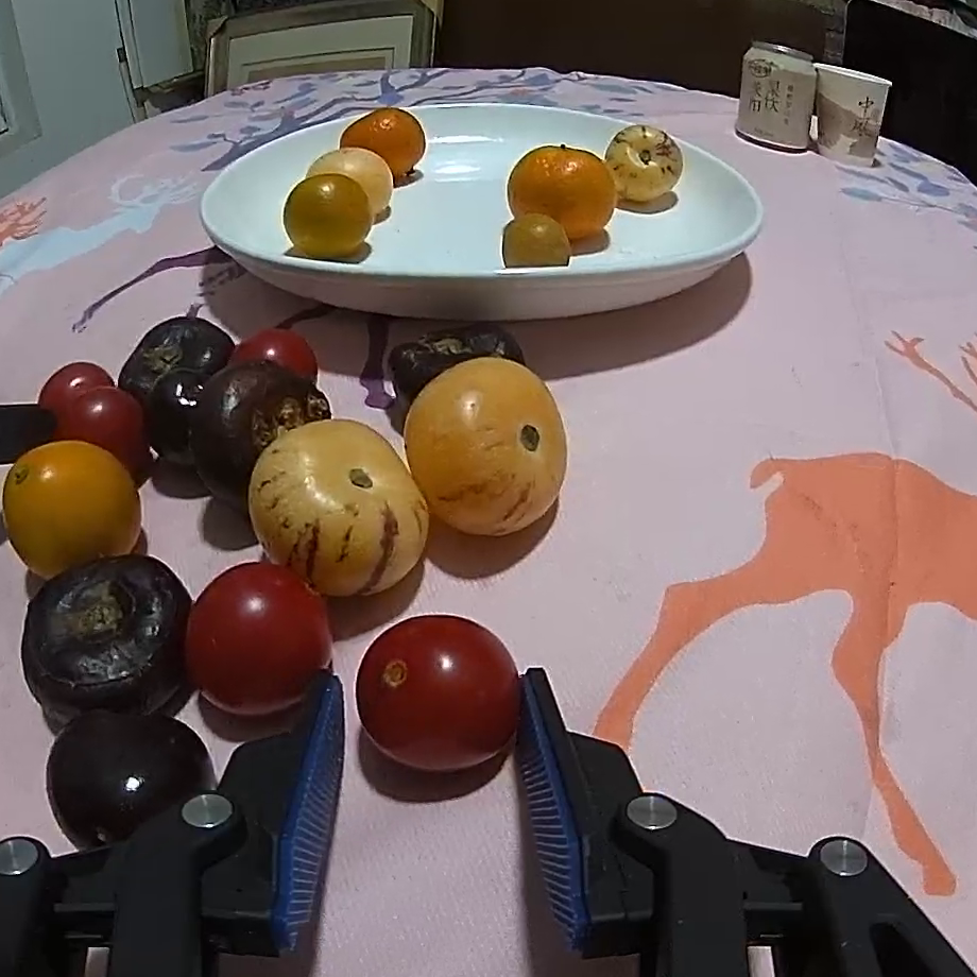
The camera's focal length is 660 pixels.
Operator: Is the sign of range_to(the red tomato near (439, 690)) minus range_to(the can near (776, 96)) positive or negative?
Robot: Negative
Operator: To make the paper cup near (853, 115) as far from the camera as the red tomato near (439, 690), which way would the paper cup near (853, 115) need to move, away from the camera or toward the camera?
Robot: Toward the camera
Operator: Under the rule 'ignore the orange near (72, 508) unless it is the nearer of it and the can near (776, 96) to the lens', is the orange near (72, 508) ignored?
Robot: No
Operator: Suppose the paper cup near (853, 115) gets packed so it sits right over the orange near (72, 508). In the photo, does the paper cup near (853, 115) move left or right?
Robot: Left
Operator: If a sonar at the camera pinged, whose echo would come back last, the paper cup near (853, 115) or the orange near (72, 508)?
Robot: The paper cup
Operator: If this photo were flipped vertically, which side of the can near (776, 96) would the orange near (72, 508) appear on, right or left?
Robot: Left
